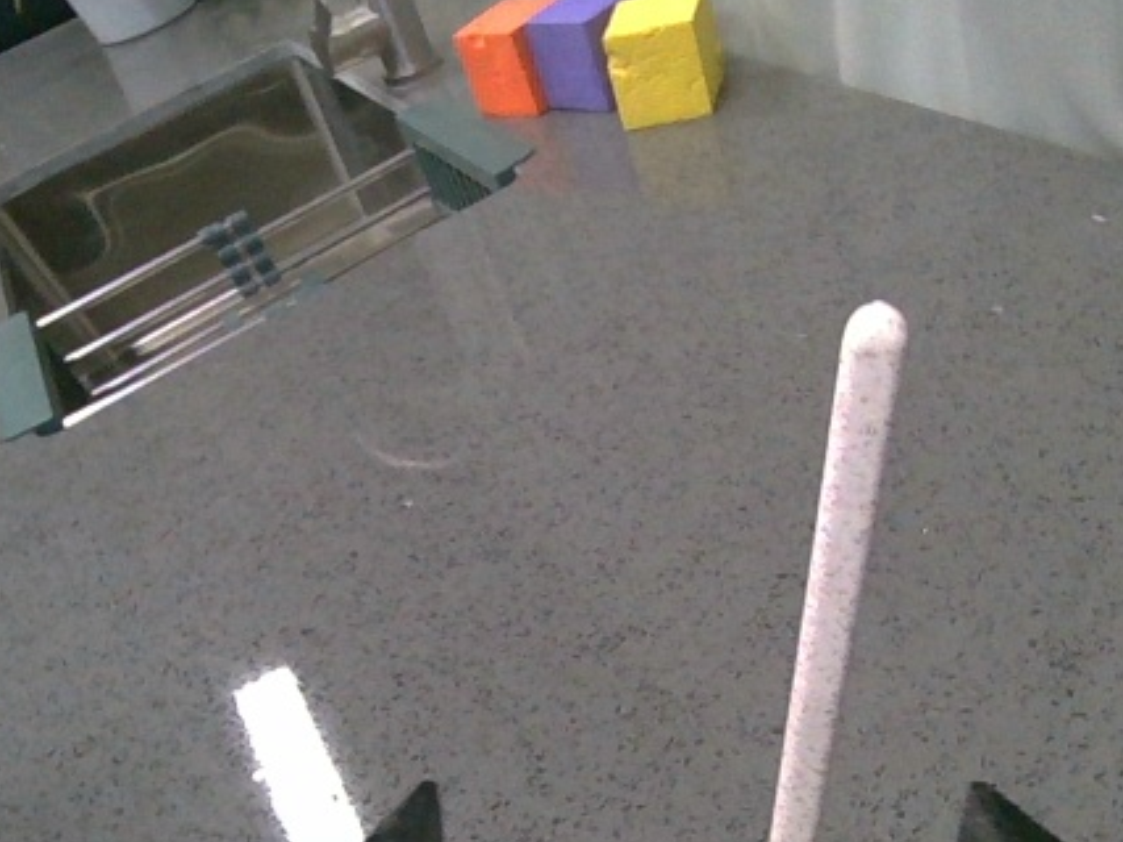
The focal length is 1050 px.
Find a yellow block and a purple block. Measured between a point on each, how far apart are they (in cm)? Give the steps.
Yellow block: pixel (664, 51), depth ≈ 64.0 cm
Purple block: pixel (564, 35), depth ≈ 68.3 cm
Difference across the image ≈ 7.1 cm
Depth difference = 68.3 − 64.0 = 4.3 cm
Straight-line distance = √(difference across the image² + depth difference²) = √(7.1² + 4.3²) = 8.3 cm
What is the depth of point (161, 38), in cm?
127.3
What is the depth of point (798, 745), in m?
0.14
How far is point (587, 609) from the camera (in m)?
0.39
